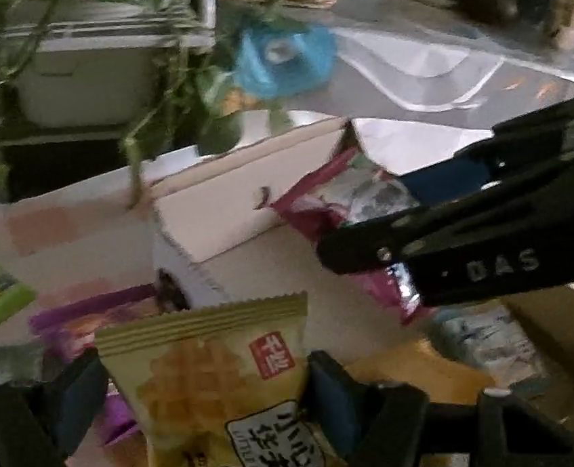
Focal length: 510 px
**Question:** Please report the distance between the lens and the spot at 332,175. Reply in plain English.
**Answer:** Somewhere near 0.215 meters.

**Question:** How much distance separates the camera from the spot at 152,99? Reply in plain English.
**Answer:** Depth: 0.592 meters.

**Question:** What's the length of the vector from the spot at 106,11 to the box at pixel 573,381? Reply in plain English.
**Answer:** About 0.449 meters, straight-line.

**Question:** What's the camera's distance to the yellow waffle packet at pixel 214,381? Reply in plain English.
**Answer:** Its depth is about 0.128 meters.

**Question:** Looking at this photo, what's the depth of the box at pixel 573,381? Reply in plain English.
**Answer:** The depth is 0.311 meters.

**Question:** Work out which of the pink packet at pixel 350,192 and the spot at 106,11 is closer to the camera. Reply in plain English.
**Answer:** That's the pink packet at pixel 350,192.

**Question:** Okay, how far behind the spot at 91,453 does the spot at 28,143 sit? Reply in plain English.
**Answer:** Something like 0.332 meters.

